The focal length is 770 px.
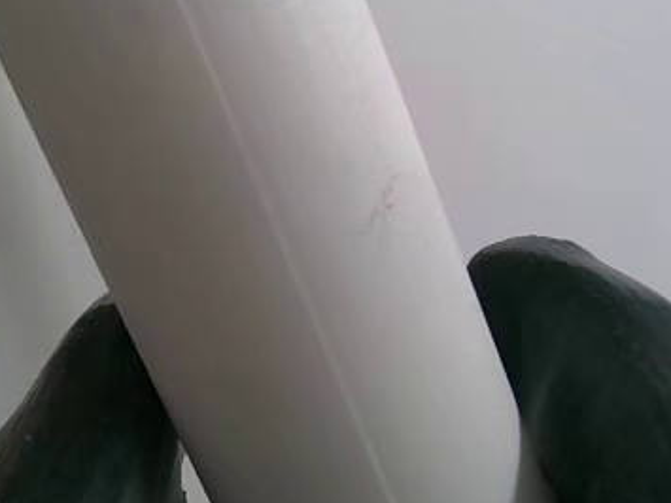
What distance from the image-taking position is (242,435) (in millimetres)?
66

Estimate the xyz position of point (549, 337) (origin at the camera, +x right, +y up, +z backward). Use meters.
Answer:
(0.020, -0.008, -0.073)

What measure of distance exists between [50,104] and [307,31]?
2.2 centimetres

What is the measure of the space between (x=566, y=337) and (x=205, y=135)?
0.123ft

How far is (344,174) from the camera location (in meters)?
0.062

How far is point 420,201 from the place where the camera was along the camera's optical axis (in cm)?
6.7

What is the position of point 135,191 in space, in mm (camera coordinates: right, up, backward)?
(-16, 5, -61)

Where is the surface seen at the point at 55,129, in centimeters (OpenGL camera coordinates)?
(-2.3, 1.0, -6.2)

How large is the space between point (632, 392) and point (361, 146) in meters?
0.029

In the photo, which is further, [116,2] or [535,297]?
[535,297]

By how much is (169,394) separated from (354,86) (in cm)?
3.1

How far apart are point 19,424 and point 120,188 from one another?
0.023m

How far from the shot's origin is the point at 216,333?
6.3 centimetres

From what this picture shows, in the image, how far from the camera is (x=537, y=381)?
0.241 ft

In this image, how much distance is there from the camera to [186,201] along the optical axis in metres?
0.060

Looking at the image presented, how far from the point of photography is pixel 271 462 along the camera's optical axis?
6.6 centimetres

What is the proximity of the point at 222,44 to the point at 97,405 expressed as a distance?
1.24 inches

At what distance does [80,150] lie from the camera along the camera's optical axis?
0.062 meters

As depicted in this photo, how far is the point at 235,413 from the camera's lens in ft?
0.213

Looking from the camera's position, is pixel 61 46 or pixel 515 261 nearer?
pixel 61 46
